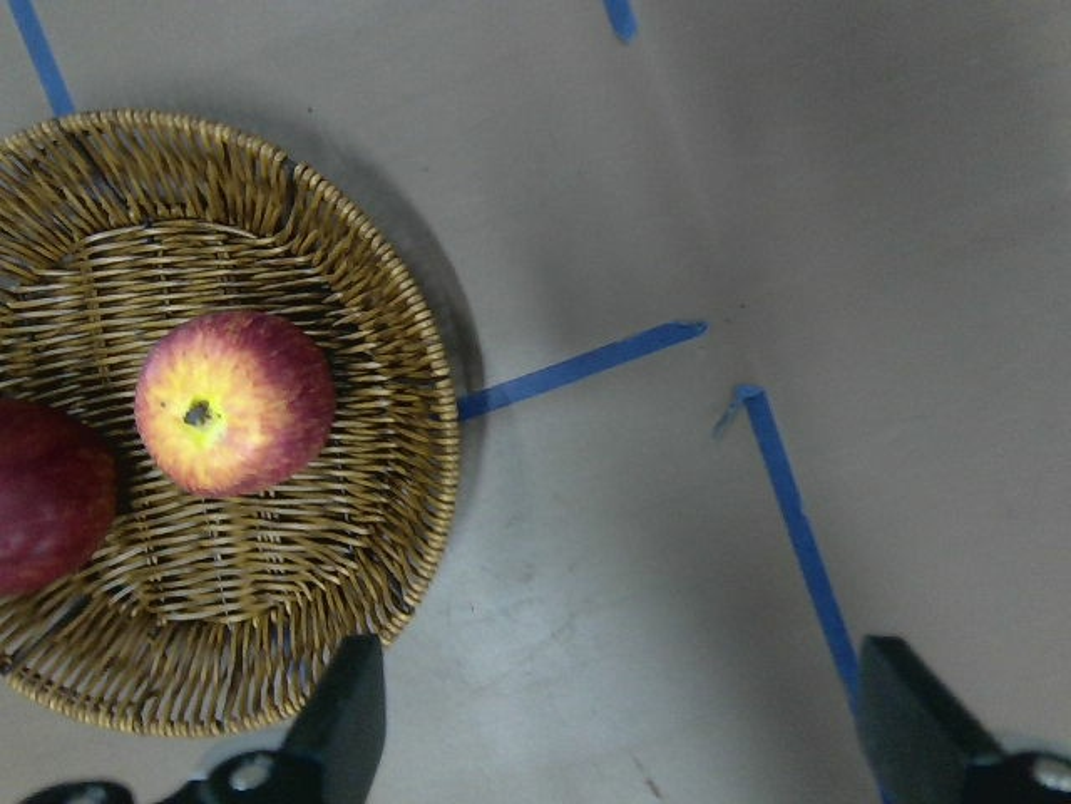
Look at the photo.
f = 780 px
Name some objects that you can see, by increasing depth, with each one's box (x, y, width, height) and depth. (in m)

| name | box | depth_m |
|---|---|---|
| red apple | [136, 310, 199, 187] | 0.270 |
| red apple | [0, 399, 117, 196] | 0.293 |
| blue tape strip | [8, 0, 67, 117] | 0.329 |
| blue tape strip | [715, 385, 143, 330] | 0.330 |
| blue tape strip | [459, 322, 249, 98] | 0.334 |
| brown wicker basket | [0, 111, 460, 624] | 0.347 |

